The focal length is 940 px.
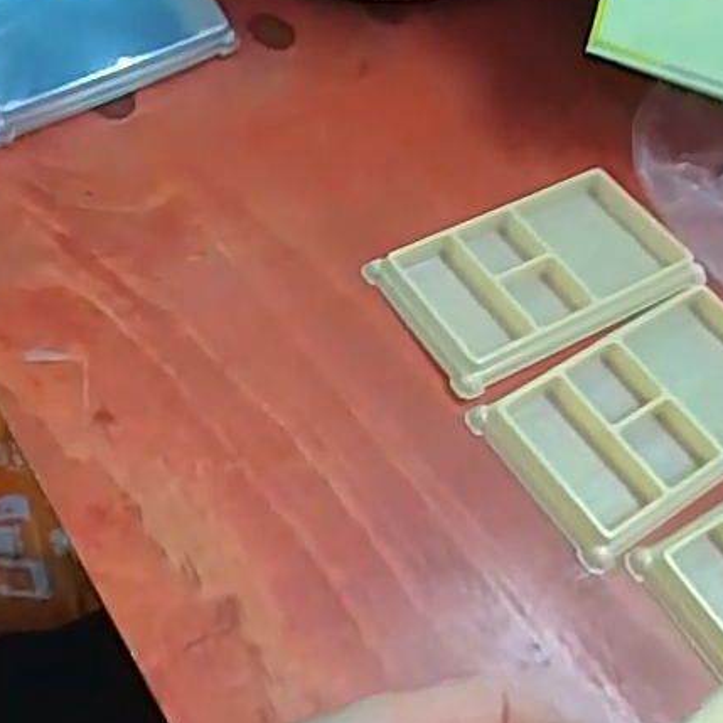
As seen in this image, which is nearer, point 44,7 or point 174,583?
point 174,583

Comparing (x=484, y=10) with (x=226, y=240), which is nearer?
(x=226, y=240)

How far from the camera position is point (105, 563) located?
1.106 ft

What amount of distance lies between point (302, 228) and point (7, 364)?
0.145 metres

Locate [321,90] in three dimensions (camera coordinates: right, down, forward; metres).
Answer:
(-0.021, -0.138, 0.480)

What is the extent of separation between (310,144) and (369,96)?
1.67 inches

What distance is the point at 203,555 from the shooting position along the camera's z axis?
1.133 ft

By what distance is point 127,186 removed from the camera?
1.433ft

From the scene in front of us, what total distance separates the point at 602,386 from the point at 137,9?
0.917 ft

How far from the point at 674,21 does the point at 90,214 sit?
28.5cm

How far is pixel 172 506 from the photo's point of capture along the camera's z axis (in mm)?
356

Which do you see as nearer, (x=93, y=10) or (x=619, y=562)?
(x=619, y=562)

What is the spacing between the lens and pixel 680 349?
458 mm

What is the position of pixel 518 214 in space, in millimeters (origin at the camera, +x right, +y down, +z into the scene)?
(74, -70, 454)

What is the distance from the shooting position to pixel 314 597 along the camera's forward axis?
34.4 centimetres

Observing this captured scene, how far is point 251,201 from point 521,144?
0.456 ft

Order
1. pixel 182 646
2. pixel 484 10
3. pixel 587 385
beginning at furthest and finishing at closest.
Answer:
pixel 484 10 > pixel 587 385 > pixel 182 646

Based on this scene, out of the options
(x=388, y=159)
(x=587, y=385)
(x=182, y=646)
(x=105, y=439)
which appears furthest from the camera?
(x=388, y=159)

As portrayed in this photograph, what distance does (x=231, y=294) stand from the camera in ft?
1.365

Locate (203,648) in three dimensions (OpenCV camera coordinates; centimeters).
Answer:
(-5.6, 10.1, 33.1)

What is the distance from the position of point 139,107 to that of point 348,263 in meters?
0.139

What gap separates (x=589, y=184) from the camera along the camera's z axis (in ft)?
1.538

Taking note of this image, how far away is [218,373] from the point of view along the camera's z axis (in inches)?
15.42
